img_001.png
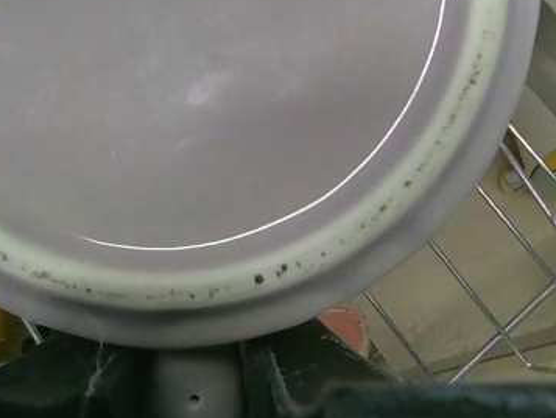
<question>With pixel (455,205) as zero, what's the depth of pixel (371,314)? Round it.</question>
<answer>Measured from the camera, pixel (371,314) sits behind pixel (455,205) by 47 centimetres.</answer>
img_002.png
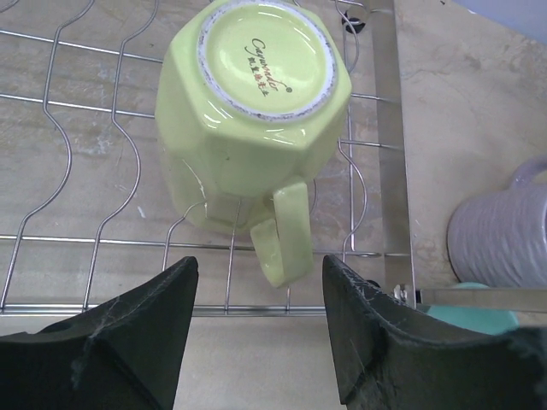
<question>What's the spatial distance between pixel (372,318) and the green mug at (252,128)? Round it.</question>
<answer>The straight-line distance between pixel (372,318) and the green mug at (252,128) is 6 centimetres.</answer>
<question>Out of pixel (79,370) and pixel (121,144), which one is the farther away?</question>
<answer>Of pixel (79,370) and pixel (121,144), the one sitting further away is pixel (121,144).</answer>
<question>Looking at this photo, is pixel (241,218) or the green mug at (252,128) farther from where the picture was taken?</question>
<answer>When pixel (241,218) and the green mug at (252,128) are compared by camera distance, the farther is pixel (241,218).</answer>
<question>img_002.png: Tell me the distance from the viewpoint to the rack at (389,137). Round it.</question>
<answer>Measured from the camera, the rack at (389,137) is 24 centimetres away.</answer>
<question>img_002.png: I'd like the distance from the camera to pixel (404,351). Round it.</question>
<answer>The distance between the lens and pixel (404,351) is 6 centimetres.</answer>
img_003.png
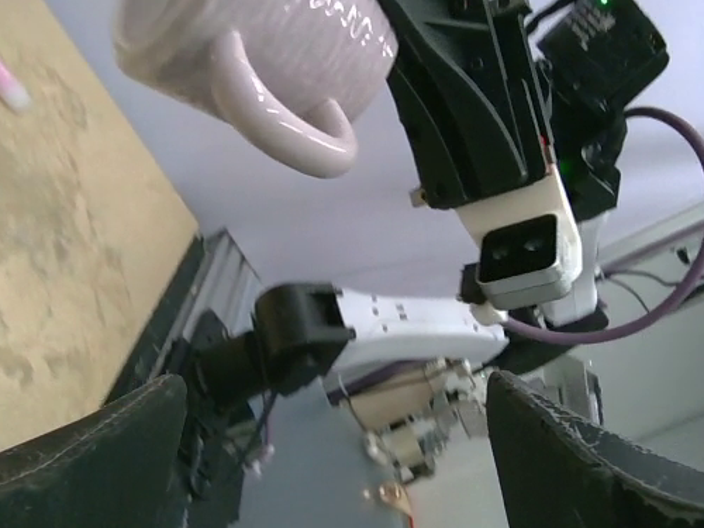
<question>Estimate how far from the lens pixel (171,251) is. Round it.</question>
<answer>The camera sees pixel (171,251) at a depth of 62 centimetres.</answer>
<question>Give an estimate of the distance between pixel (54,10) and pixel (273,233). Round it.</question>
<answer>Going straight from pixel (54,10) to pixel (273,233) covers 37 centimetres.</answer>
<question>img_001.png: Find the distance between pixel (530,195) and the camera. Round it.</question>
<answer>Seen from the camera, pixel (530,195) lies at a depth of 63 centimetres.</answer>
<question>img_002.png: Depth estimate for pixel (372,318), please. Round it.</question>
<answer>The distance from the camera to pixel (372,318) is 8 centimetres.</answer>
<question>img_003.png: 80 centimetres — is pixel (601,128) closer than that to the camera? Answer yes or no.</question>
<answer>yes</answer>
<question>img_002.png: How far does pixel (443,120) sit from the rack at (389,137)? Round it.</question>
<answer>The Euclidean distance from the rack at (389,137) to pixel (443,120) measures 13 centimetres.</answer>
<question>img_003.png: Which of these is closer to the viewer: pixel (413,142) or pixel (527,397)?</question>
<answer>Between pixel (413,142) and pixel (527,397), the one that comes first in depth is pixel (527,397).</answer>
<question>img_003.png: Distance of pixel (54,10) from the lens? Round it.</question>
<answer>The range from the camera to pixel (54,10) is 64 centimetres.</answer>
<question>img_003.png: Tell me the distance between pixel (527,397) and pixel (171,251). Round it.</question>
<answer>Measured in 3D, the distance from pixel (527,397) to pixel (171,251) is 56 centimetres.</answer>
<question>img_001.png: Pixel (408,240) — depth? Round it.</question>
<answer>The estimated depth of pixel (408,240) from the camera is 8 centimetres.</answer>
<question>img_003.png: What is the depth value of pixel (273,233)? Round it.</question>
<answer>Along the camera's viewing axis, pixel (273,233) is 79 centimetres out.</answer>
